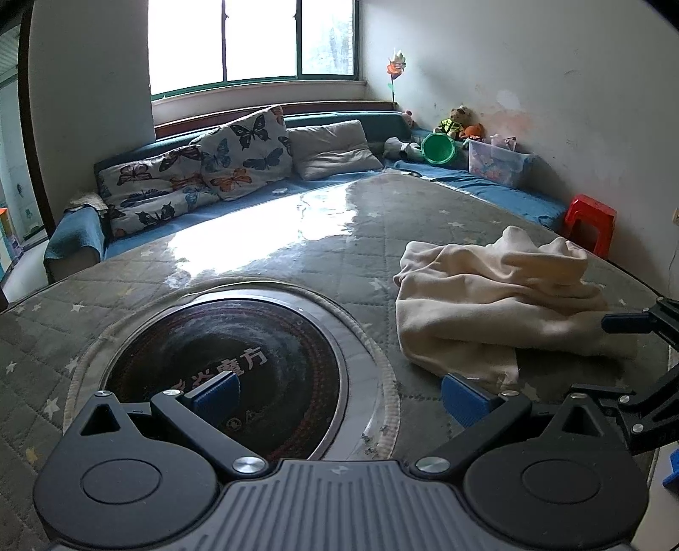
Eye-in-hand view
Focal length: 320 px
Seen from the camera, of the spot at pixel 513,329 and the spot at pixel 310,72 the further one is the spot at pixel 310,72.
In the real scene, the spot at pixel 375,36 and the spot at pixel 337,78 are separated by 1.9 feet, point to point.
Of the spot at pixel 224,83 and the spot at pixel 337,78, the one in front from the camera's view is the spot at pixel 224,83.
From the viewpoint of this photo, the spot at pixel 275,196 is 4.9 feet away.
